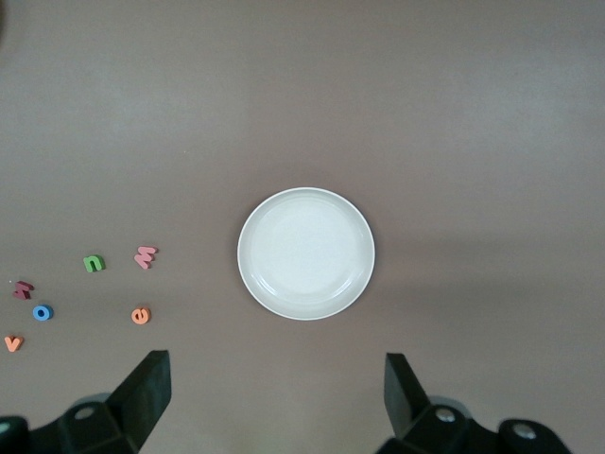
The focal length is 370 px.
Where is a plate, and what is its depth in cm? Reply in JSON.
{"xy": [305, 246], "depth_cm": 54.8}
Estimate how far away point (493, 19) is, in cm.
49.6
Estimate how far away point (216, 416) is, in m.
0.61
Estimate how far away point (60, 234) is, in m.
0.55
